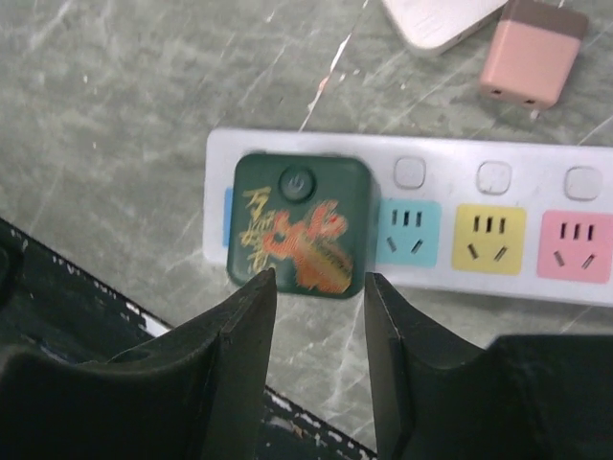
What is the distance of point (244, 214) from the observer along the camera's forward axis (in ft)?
0.552

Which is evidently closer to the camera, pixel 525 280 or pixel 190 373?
pixel 190 373

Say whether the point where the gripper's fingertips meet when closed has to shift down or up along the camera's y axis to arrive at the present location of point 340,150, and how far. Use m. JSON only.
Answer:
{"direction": "up", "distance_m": 0.060}

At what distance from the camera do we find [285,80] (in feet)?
0.836

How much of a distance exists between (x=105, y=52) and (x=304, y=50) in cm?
13.5

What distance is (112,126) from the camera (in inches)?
11.26

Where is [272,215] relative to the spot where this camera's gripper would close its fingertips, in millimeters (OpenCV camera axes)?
(-18, -24, 16)

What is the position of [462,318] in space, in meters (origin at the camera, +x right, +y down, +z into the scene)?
(0.092, 0.052, 0.240)

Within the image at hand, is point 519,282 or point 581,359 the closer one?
point 581,359

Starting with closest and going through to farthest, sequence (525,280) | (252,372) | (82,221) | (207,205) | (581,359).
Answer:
(581,359), (252,372), (525,280), (207,205), (82,221)

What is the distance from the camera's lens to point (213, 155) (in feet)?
0.781

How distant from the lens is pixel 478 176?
203mm

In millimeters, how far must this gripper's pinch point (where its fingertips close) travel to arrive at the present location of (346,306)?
112

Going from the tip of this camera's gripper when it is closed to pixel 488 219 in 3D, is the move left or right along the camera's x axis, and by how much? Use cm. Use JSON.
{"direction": "right", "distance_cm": 8.7}

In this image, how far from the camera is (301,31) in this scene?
250 mm

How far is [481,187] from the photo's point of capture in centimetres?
20.2

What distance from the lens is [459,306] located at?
240 millimetres

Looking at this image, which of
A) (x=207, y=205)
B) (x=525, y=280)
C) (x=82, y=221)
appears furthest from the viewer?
(x=82, y=221)

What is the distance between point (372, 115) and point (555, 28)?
10.2 centimetres

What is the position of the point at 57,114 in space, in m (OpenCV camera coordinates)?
(-0.170, -0.079, 0.296)

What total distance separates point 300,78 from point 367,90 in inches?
1.65

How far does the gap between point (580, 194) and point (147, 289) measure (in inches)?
10.47

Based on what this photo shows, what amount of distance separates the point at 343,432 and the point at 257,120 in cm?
20.4

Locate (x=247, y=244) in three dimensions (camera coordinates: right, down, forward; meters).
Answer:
(-0.023, 0.006, 0.168)

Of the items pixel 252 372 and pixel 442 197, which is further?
pixel 442 197

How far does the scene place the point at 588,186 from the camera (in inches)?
7.53

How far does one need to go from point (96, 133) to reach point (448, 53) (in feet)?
0.764
